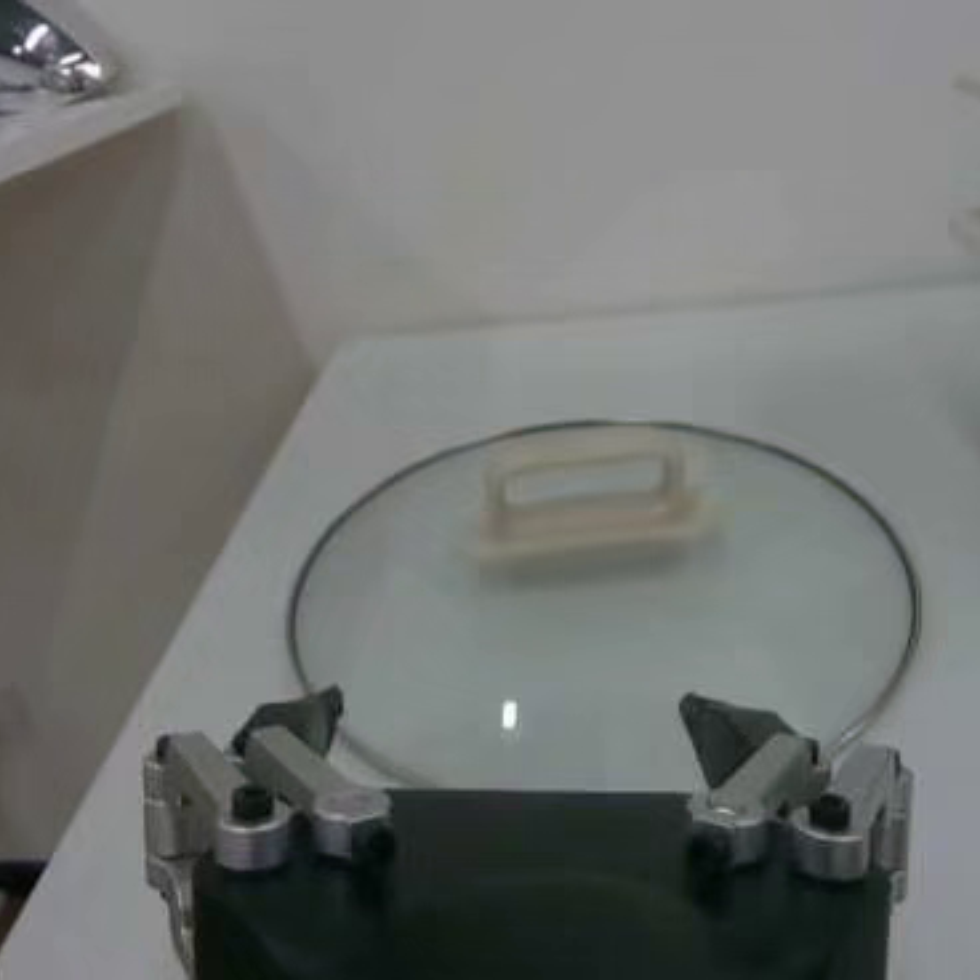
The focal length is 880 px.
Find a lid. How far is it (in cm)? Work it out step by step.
Location: (589, 571)
Opposite edges: (294, 600), (917, 612)
Apparent size = √((917 − 294)² + (612 − 600)²) = 623 px
True size ≈ 27.4 cm
Depth = focal length × true size / apparent size = 880 × 27.4 / 623 = 38.7 cm
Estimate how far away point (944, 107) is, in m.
0.58
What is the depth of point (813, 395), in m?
0.52
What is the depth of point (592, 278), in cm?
65.9
